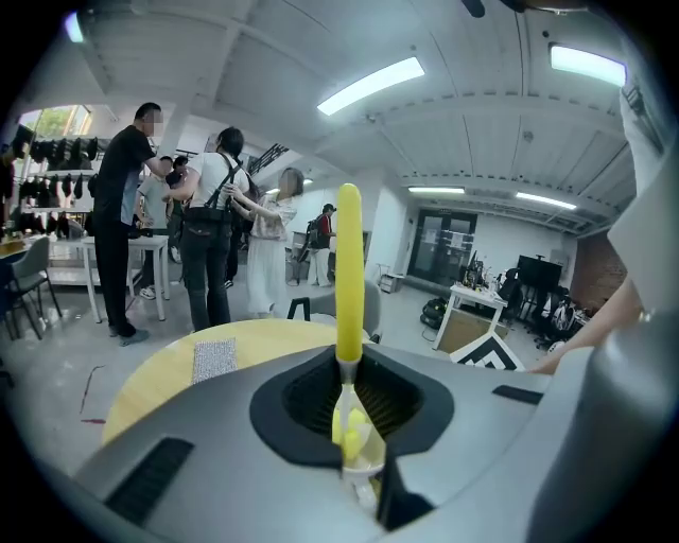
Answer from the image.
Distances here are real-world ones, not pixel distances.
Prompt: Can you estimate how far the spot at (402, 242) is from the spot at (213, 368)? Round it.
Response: approximately 4.8 m

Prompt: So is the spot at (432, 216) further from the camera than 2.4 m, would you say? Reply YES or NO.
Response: YES

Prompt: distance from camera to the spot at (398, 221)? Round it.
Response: approximately 4.0 m

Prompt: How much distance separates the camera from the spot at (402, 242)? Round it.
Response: approximately 4.5 m

